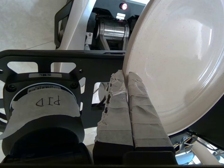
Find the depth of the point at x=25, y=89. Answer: About 0.181 m.
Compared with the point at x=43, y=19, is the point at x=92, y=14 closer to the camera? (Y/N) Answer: Y.
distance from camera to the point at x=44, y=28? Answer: About 0.881 m.
